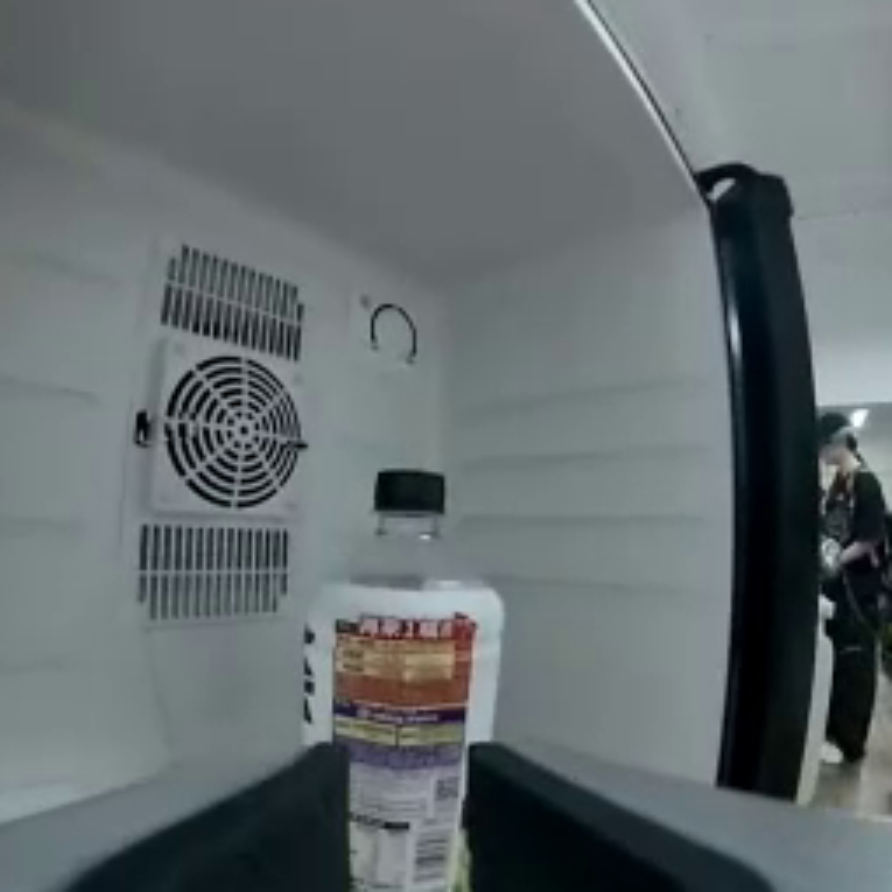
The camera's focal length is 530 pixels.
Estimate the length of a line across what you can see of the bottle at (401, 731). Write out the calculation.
Real size ≈ 7.1 cm
Endpoints: (306, 731), (491, 731)
Size in the image = 491 - 306 = 185 px
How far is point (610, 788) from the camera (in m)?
0.082
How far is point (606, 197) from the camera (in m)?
0.267
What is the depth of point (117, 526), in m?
0.233
